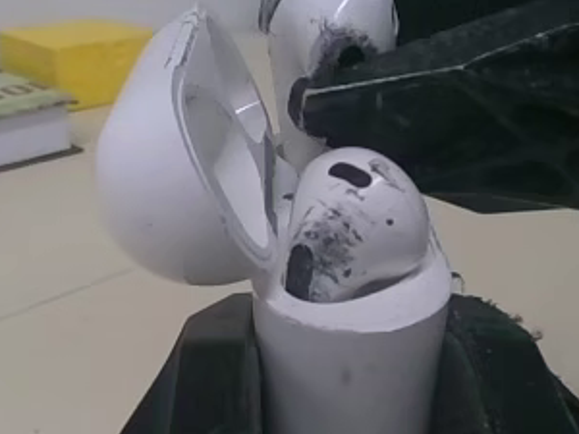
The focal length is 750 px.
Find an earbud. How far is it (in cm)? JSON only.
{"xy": [359, 220], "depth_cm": 7.1}
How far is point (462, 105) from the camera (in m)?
0.083
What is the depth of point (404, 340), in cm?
7.2
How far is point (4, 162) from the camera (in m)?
0.456
